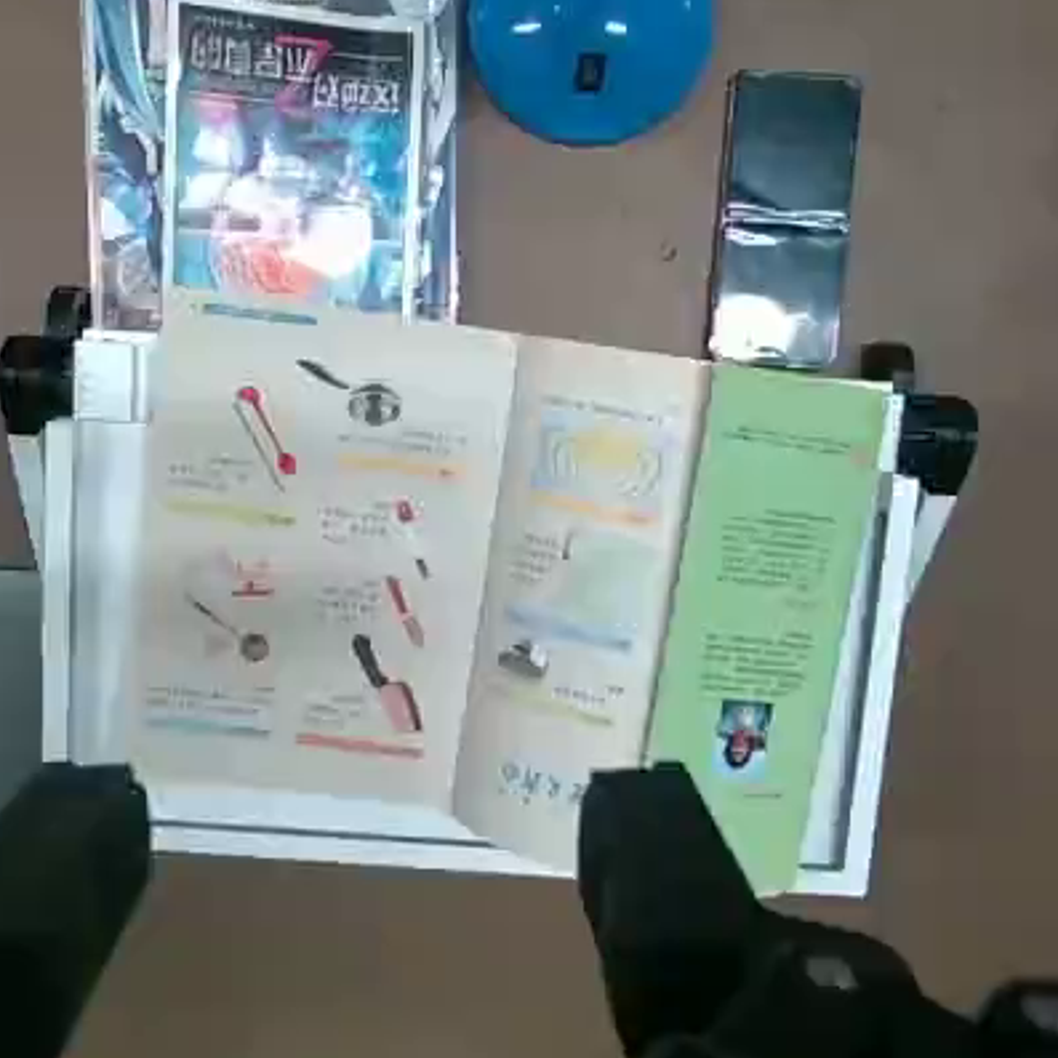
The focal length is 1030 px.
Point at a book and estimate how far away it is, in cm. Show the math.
Position in the image: (451, 560)
Opposite edges: (143, 544), (834, 643)
Span in the image = sqrt((834 - 143)^2 + (643 - 544)^2) = 698 px
Actual span: about 32.5 cm
Distance = focal length * actual span / span in the image = 1030 * 32.5 / 698 = 48.0 cm
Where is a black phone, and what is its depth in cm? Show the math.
Position in the image: (787, 166)
Opposite edges: (720, 212), (847, 225)
Span in the image = sqrt((847 - 720)^2 + (225 - 212)^2) = 128 px
Actual span: about 7.4 cm
Distance = focal length * actual span / span in the image = 1030 * 7.4 / 128 = 59.5 cm
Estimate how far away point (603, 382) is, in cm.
46.1
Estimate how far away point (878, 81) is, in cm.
58.8
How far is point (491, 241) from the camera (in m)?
0.602
